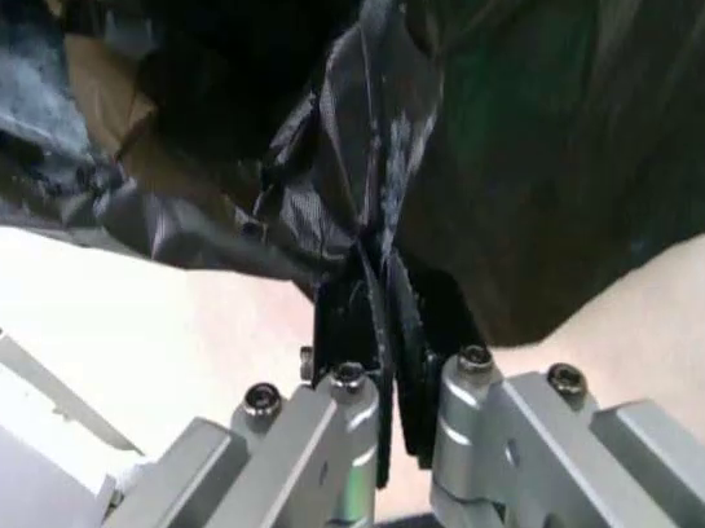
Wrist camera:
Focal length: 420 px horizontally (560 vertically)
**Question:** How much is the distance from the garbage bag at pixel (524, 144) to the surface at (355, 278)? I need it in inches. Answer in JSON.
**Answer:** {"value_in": 5.9}

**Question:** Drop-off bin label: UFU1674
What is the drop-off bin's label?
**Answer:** The drop-off bin's label is UFU1674.

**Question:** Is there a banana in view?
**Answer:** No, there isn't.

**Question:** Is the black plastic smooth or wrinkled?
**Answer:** The black plastic is wrinkled and bunched up.

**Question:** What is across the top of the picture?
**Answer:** It is a shiny black plastic bag.

